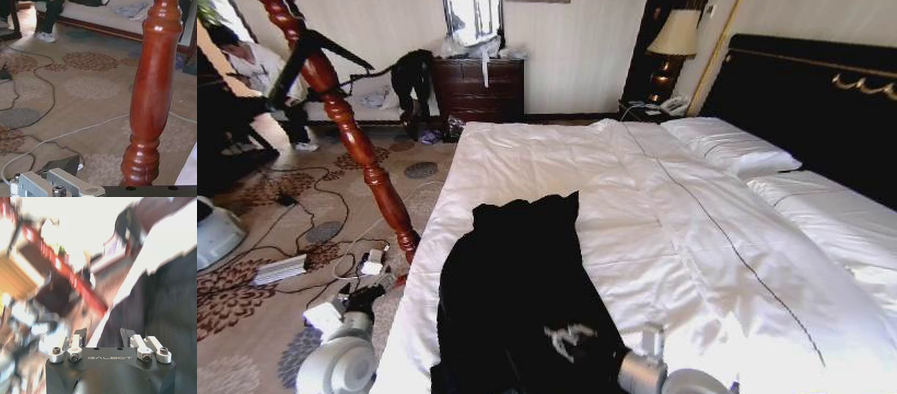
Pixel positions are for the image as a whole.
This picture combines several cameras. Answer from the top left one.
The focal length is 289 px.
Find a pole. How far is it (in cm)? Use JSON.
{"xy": [157, 62], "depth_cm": 64.1}
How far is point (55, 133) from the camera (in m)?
1.680
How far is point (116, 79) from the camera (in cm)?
258.3
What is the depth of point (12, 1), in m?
3.165
